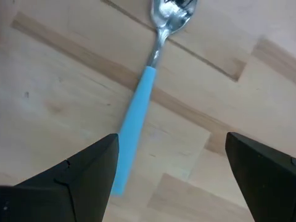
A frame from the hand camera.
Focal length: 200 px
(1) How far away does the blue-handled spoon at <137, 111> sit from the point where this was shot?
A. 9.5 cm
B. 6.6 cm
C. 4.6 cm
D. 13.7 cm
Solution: D. 13.7 cm
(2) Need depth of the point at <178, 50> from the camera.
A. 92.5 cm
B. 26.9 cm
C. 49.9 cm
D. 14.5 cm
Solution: D. 14.5 cm
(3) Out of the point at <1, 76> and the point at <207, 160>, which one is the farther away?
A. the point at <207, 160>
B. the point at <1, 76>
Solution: A. the point at <207, 160>
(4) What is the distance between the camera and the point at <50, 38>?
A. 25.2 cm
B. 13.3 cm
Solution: B. 13.3 cm
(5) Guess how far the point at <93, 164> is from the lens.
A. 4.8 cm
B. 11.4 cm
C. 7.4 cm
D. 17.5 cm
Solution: C. 7.4 cm
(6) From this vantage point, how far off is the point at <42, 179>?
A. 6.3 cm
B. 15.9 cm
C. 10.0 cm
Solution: A. 6.3 cm
